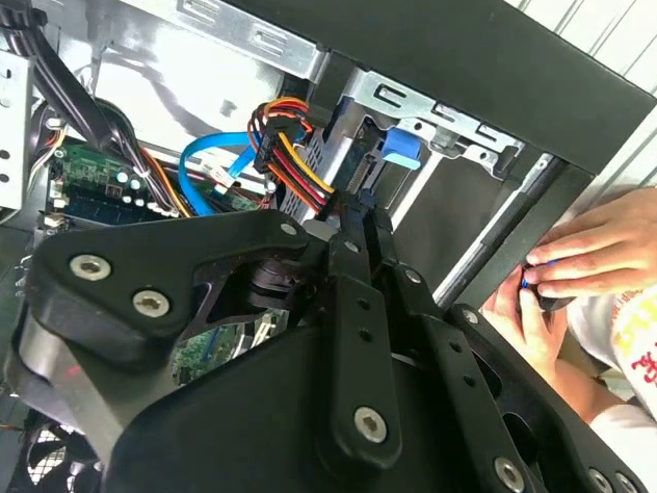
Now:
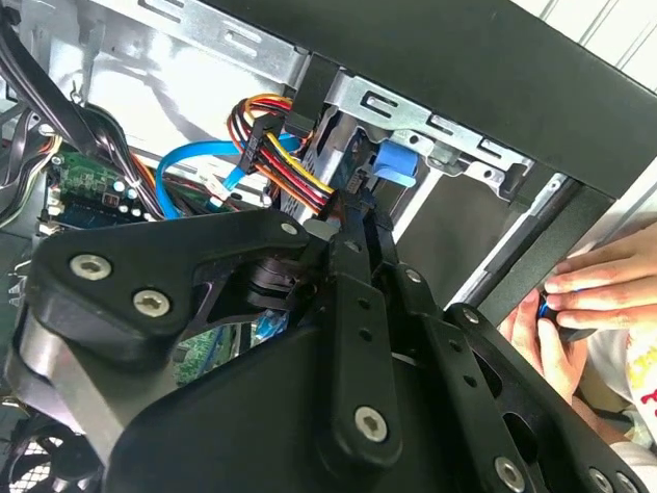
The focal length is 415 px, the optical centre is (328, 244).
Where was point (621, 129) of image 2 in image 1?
[599, 113]
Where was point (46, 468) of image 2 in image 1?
[60, 454]
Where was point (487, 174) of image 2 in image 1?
[482, 156]
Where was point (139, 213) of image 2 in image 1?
[143, 203]
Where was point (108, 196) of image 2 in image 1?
[111, 187]
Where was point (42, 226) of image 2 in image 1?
[47, 218]
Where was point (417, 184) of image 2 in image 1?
[420, 166]
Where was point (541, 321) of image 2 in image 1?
[522, 292]
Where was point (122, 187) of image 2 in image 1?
[125, 178]
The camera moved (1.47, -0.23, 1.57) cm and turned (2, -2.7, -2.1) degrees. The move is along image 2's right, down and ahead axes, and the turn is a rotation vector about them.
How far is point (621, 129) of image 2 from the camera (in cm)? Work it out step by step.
In image 1: (599, 113)
Lens distortion: small
Without the rotation = (599, 113) rotated by (-2, 2.7, 2.1) degrees = (629, 135)
Shift in x = 629 - 621 = 8 px, too small to triangulate
Depth: about 14.3 cm
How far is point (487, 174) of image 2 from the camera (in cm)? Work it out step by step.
In image 1: (482, 156)
Lens distortion: small
Without the rotation = (482, 156) rotated by (-2, 2.7, 2.1) degrees = (506, 176)
Shift in x = 506 - 487 = 19 px
Pixels from centre = 506 - 328 = 178 px
Depth = (focal length * move right - pixels from centre * move ahead) / shift = (415 * 1.47 - 178 * 1.57) / 19 = (610.05 - 279.46) / 19 = 330.59 / 19 = 17.4 cm
